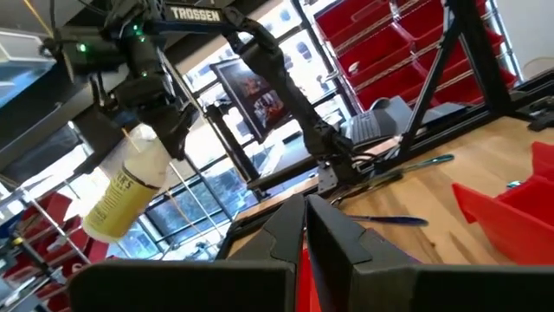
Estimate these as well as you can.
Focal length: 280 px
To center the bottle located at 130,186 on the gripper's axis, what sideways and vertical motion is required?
23.8 centimetres to the left; 12.9 centimetres down.
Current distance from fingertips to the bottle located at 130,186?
39.4 centimetres.
